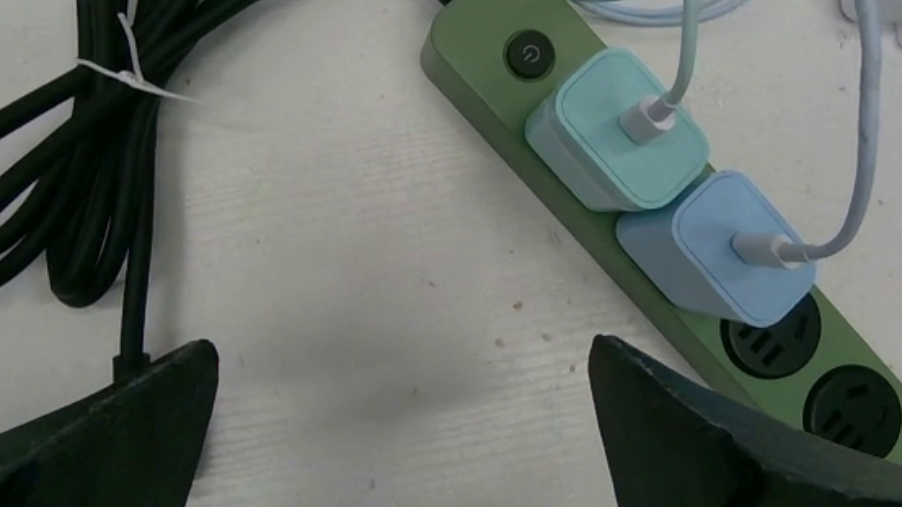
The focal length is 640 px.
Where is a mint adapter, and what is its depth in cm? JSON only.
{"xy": [622, 132], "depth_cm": 16.5}
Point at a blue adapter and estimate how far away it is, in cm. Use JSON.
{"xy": [718, 246], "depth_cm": 16.7}
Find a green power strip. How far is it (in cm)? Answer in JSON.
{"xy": [478, 2], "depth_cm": 20.4}
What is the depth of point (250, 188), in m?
0.223
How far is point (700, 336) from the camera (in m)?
0.213
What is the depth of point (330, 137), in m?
0.227
